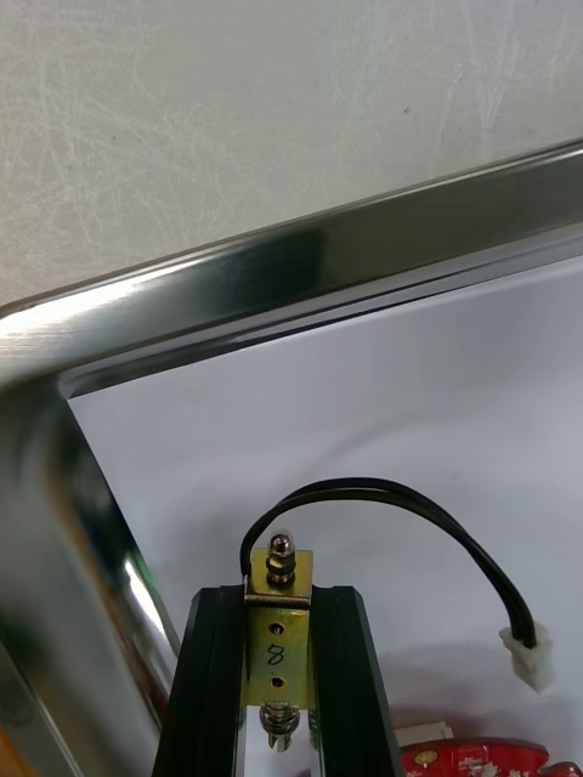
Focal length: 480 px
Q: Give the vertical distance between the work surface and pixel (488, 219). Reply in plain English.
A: Pixel (488, 219) is 1.2 in above the work surface.
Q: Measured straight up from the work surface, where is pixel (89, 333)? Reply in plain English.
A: Relative to the work surface, the height of pixel (89, 333) is 1.2 in.
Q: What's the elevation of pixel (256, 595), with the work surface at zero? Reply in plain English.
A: Relative to the work surface, the height of pixel (256, 595) is 1.0 in.
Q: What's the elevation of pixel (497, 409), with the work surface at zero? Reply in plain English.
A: Relative to the work surface, the height of pixel (497, 409) is 0.0 in.
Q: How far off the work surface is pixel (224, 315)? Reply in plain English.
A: Measured up from the work surface, pixel (224, 315) is at 1.2 in.
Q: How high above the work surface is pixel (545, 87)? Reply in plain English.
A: Pixel (545, 87) is 0.0 in above the work surface.
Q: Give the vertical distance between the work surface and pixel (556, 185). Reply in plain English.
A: Pixel (556, 185) is 1.2 in above the work surface.
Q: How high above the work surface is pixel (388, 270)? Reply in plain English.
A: Pixel (388, 270) is 1.2 in above the work surface.
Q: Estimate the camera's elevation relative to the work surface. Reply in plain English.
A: The lens's height over the work surface is 4.1 in.
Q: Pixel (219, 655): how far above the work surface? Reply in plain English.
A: Pixel (219, 655) is 1.5 in above the work surface.
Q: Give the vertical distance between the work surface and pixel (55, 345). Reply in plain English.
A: Measured up from the work surface, pixel (55, 345) is at 1.2 in.
